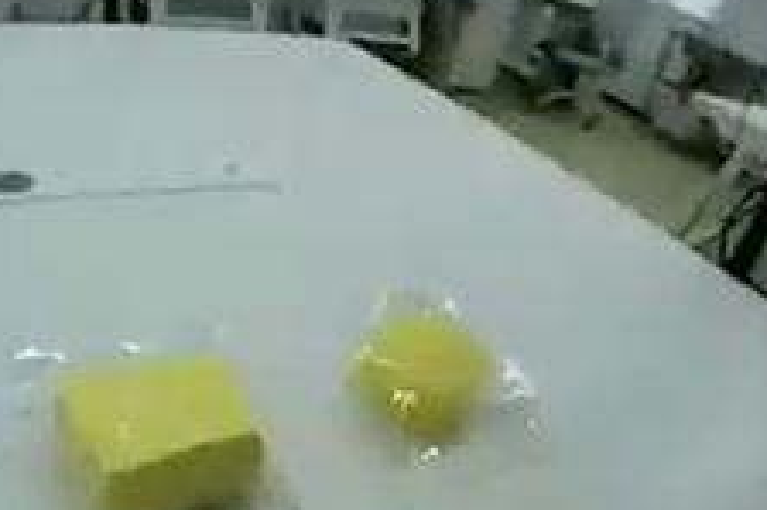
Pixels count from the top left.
| object width the rounder block at x=422, y=374 | 75 mm |
| farther from lens, the rounder block at x=422, y=374 or the squarer block at x=162, y=432 | the rounder block |
